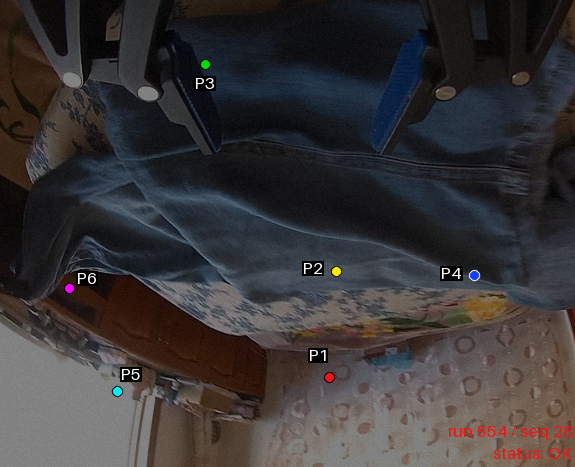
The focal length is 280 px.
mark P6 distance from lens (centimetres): 94.7
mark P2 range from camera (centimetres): 23.9
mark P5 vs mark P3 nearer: mark P3
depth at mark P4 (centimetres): 17.8
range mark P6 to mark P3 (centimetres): 128.3
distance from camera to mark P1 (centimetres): 189.8
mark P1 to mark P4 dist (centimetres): 202.2
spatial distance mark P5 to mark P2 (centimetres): 194.0
